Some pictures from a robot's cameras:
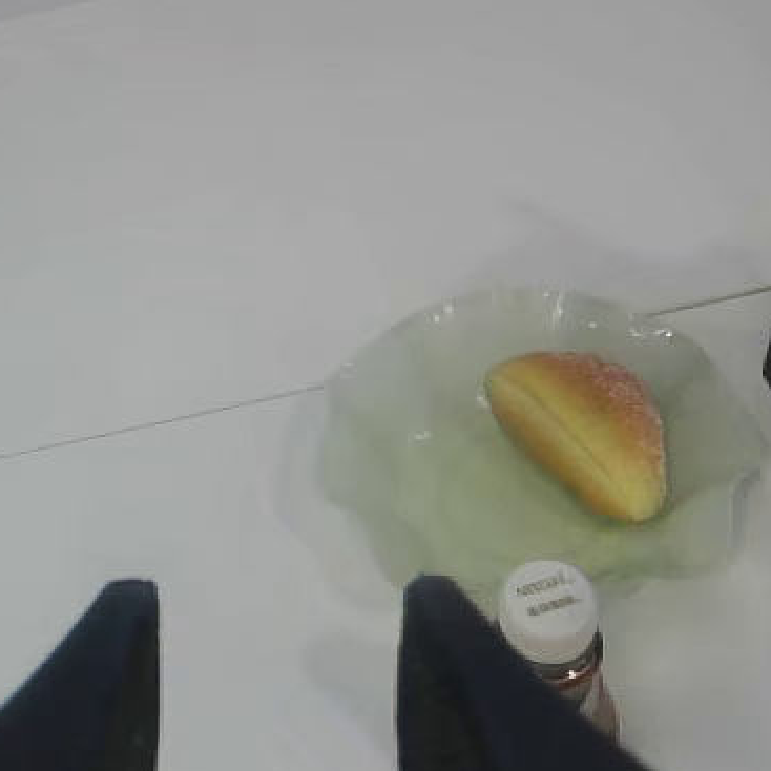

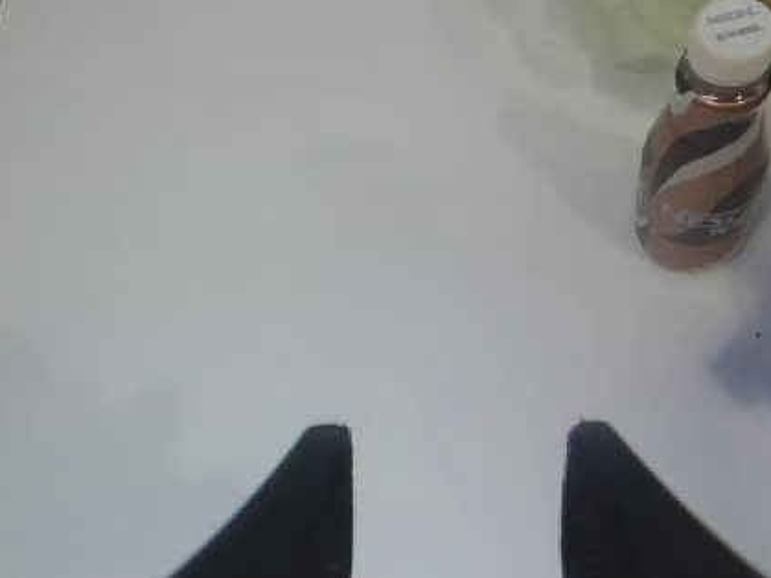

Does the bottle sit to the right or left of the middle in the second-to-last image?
Right
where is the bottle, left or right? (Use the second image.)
Right
